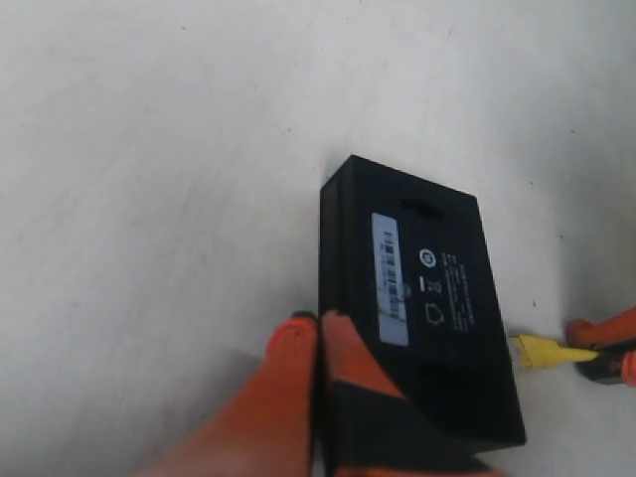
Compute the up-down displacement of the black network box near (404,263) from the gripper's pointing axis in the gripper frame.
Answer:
9 mm up.
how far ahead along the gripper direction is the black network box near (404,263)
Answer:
27 mm.
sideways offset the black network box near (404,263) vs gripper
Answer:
24 mm to the right.
